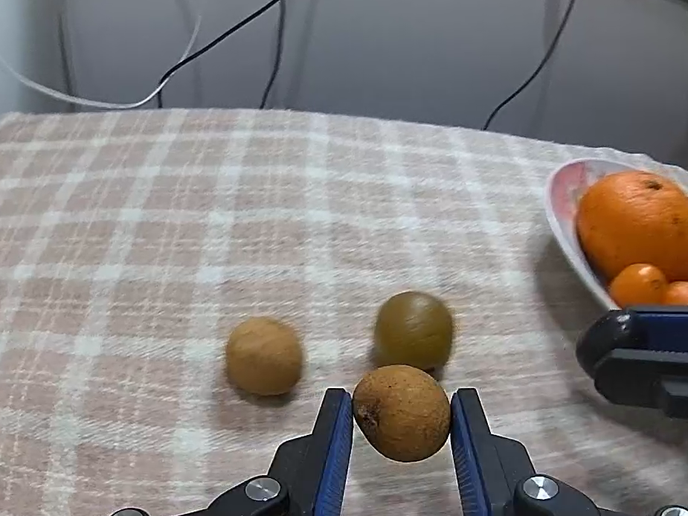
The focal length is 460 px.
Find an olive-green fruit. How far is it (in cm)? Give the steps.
Position in the image: (413, 331)
Edges: (374, 325), (455, 337)
Size in the image = √((455 - 374)² + (337 - 325)²) = 82 px
Physical size ≈ 3.0 cm
Depth = focal length · physical size / size in the image = 460 · 3.0 / 82 = 16.8 cm
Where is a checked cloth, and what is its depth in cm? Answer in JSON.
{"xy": [114, 238], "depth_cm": 18.7}
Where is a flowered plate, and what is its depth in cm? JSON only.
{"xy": [560, 193], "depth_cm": 24.0}
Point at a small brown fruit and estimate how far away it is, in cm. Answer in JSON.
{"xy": [402, 413], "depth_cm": 11.1}
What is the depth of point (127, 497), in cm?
11.6
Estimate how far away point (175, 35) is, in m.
0.363
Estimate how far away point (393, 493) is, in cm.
14.0
